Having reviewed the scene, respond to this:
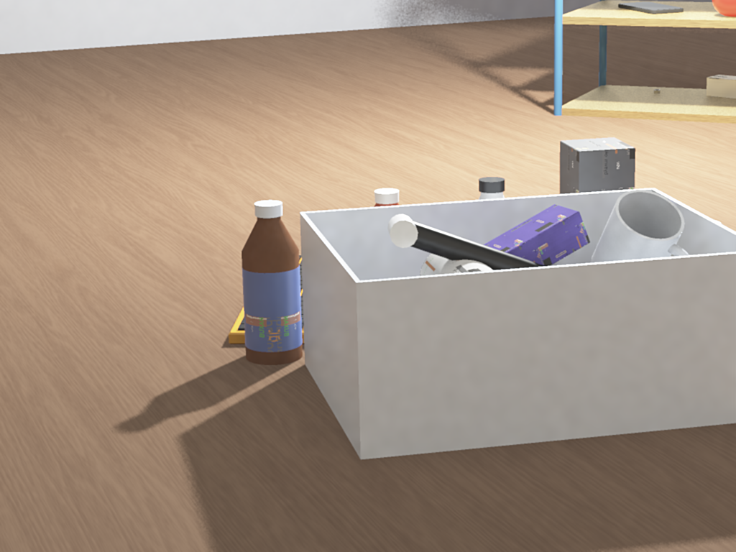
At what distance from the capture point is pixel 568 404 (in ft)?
5.305

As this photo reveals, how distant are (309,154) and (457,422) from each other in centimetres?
151.1

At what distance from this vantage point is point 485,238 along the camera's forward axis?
73.78 inches

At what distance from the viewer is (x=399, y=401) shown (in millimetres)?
1581

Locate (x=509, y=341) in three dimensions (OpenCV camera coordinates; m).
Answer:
(0.132, 0.060, 1.589)

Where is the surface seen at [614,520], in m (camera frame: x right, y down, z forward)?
(0.207, 0.205, 1.437)

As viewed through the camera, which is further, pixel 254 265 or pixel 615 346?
pixel 254 265

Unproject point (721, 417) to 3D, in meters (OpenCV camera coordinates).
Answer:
(0.341, 0.137, 1.654)

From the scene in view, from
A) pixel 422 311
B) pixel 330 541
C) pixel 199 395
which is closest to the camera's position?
pixel 330 541

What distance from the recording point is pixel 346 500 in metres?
1.491

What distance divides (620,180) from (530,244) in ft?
1.116

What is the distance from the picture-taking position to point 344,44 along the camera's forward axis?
457.4cm

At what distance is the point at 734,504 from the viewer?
4.803 ft

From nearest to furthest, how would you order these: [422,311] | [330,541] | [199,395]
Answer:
[330,541]
[422,311]
[199,395]

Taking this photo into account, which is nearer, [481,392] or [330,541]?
[330,541]

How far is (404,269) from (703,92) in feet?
6.058

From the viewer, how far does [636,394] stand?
1629 millimetres

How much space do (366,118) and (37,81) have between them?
0.993 meters

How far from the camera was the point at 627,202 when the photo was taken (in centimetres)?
168.9

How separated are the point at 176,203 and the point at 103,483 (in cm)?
118.5

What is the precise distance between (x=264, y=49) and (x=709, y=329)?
3.014 meters

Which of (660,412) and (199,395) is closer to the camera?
(660,412)

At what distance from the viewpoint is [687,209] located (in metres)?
1.804
